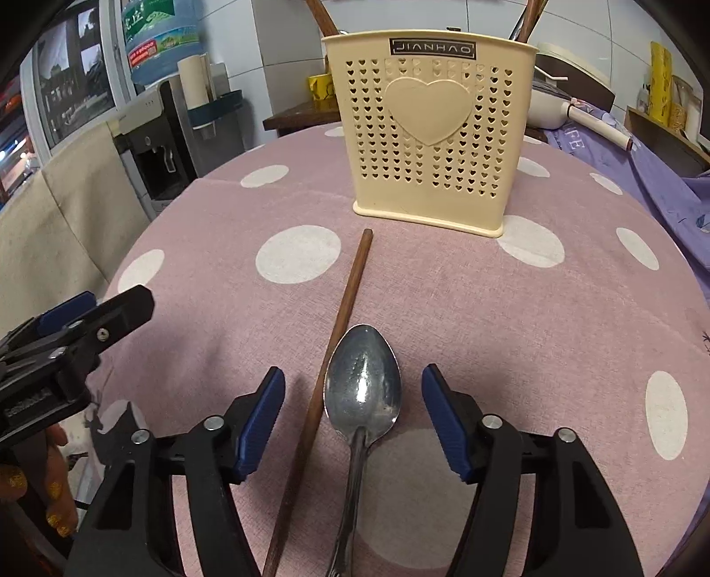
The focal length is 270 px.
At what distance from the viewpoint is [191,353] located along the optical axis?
0.505ft

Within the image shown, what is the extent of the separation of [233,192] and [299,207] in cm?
12.4

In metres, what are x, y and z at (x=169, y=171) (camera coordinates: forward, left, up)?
(0.670, 0.608, 0.420)

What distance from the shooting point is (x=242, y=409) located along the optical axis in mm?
82

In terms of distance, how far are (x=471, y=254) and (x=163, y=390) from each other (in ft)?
0.764

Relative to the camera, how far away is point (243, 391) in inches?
5.32

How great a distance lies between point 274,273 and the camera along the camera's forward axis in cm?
19.4

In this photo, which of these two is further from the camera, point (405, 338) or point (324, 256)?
point (324, 256)

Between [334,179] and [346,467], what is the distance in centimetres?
27.7

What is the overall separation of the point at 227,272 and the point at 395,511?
0.652ft

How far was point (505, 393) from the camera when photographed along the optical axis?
0.388 ft

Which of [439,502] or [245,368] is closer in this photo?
[439,502]

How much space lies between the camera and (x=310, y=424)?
0.120 meters

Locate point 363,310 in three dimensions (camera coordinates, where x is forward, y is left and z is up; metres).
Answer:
(0.164, -0.005, -0.007)

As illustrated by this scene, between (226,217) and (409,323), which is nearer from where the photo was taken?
(409,323)

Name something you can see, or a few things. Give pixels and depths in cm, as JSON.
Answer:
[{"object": "cream perforated utensil holder", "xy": [432, 132], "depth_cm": 15.3}, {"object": "metal spoon", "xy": [362, 386], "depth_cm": 11.2}, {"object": "pink dotted table", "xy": [532, 320], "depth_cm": 14.4}, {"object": "brown wooden chopstick", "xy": [341, 320], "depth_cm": 15.8}]

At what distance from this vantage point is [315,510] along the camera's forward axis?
92 mm

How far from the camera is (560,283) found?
15.9 cm
